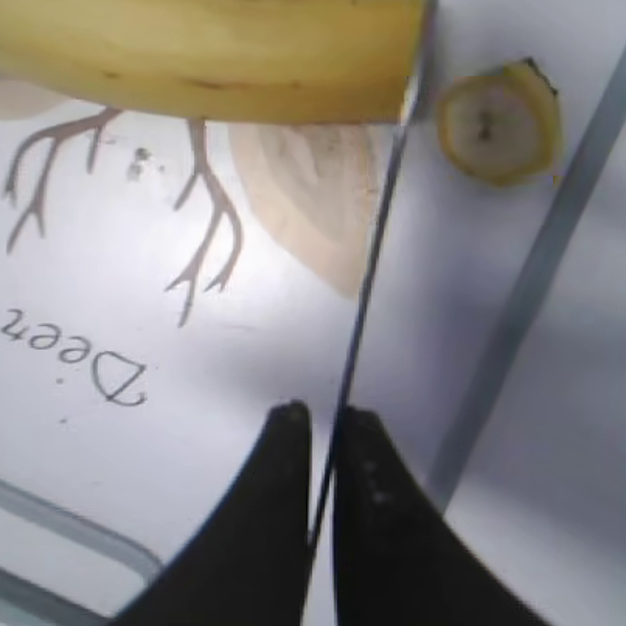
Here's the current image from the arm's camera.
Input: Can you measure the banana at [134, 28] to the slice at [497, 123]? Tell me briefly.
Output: About 3.9 in, straight-line.
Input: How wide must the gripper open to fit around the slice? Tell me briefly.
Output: About 1.3 in, judging by the image.
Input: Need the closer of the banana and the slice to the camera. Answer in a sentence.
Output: The banana is in front.
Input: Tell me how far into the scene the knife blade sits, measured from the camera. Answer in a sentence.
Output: It's roughly 8.6 in from the lens.
